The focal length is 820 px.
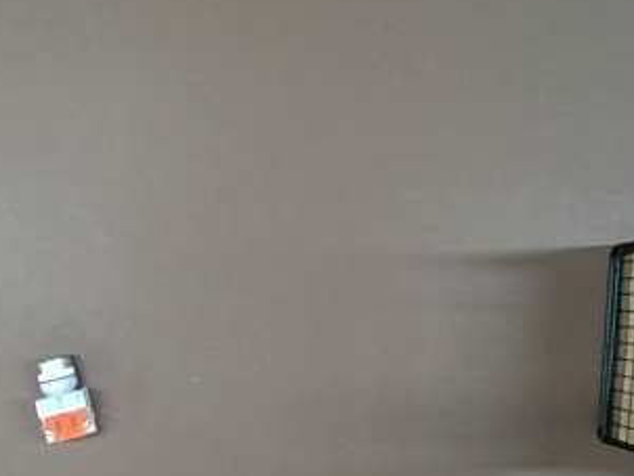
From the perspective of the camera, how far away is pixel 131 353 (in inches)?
24.17

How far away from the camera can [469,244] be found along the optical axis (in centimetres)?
66.4

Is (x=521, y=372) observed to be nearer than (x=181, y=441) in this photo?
No

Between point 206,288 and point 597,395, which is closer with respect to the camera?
point 206,288

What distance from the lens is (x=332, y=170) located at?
0.652 metres

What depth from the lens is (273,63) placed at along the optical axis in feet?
2.142

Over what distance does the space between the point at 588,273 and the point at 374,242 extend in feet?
0.573

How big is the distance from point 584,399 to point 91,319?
39.7 centimetres

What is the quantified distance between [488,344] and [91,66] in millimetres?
378

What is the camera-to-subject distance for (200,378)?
24.43 inches

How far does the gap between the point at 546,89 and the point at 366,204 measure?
171mm

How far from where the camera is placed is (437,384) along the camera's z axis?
0.649 metres

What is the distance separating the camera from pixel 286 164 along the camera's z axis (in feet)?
2.122

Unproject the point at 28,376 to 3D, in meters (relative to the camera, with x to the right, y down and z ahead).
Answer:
(-0.222, 0.106, 0.600)

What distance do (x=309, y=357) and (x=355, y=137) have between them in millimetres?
176

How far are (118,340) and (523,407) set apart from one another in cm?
32.6

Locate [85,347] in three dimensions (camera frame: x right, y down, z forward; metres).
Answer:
(-0.179, 0.084, 0.609)

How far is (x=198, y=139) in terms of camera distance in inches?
25.12

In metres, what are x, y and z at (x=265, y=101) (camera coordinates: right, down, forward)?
(-0.041, -0.104, 0.649)

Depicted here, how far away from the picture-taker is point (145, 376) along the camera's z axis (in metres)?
0.614
